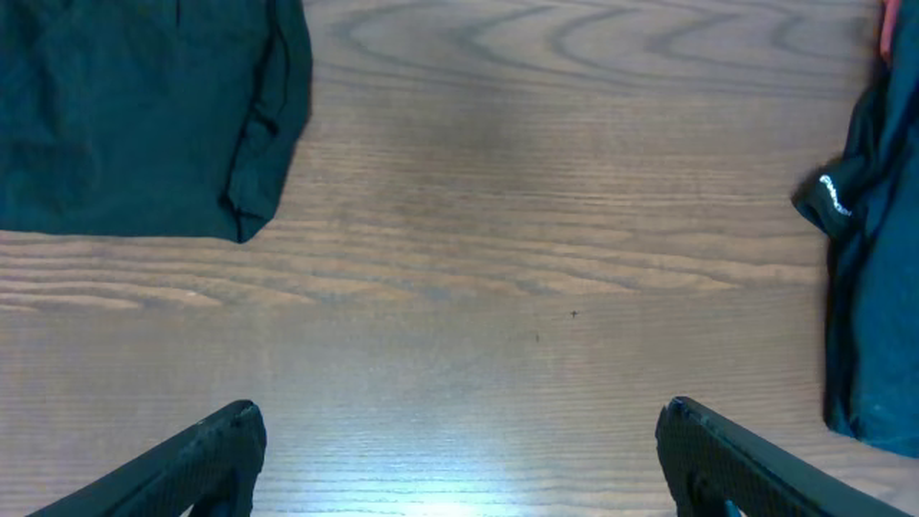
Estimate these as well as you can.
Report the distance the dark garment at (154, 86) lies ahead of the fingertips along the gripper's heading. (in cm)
31.9

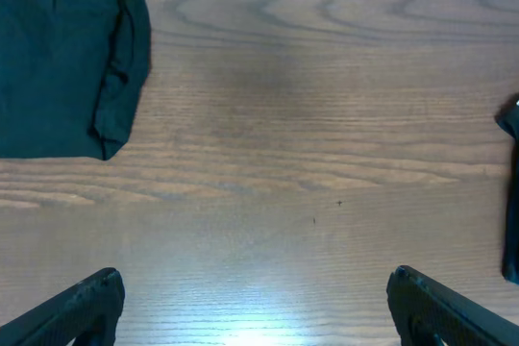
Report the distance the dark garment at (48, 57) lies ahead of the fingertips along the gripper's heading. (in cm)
29.8

